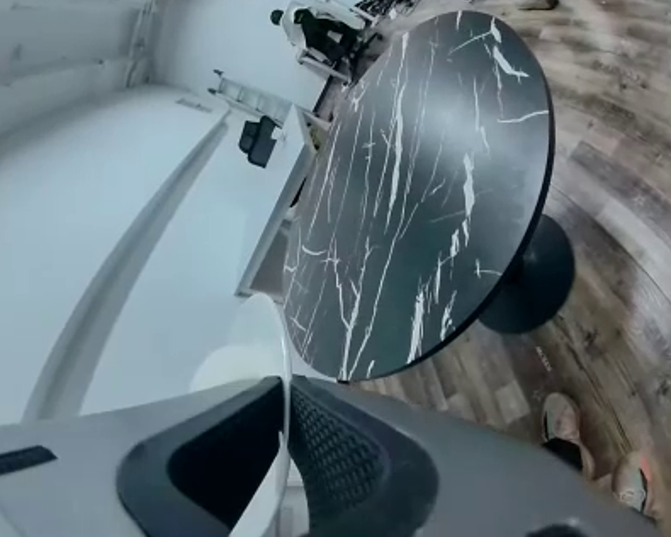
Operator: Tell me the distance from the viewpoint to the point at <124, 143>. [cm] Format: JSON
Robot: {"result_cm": 168.3}
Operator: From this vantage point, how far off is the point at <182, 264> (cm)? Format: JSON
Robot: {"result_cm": 141.4}
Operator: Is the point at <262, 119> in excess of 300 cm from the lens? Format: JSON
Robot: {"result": false}
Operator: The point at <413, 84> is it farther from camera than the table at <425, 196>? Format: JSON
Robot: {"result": true}
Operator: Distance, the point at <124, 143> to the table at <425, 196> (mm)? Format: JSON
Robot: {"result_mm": 2621}
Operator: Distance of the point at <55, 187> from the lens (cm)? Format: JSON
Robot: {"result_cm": 102.9}
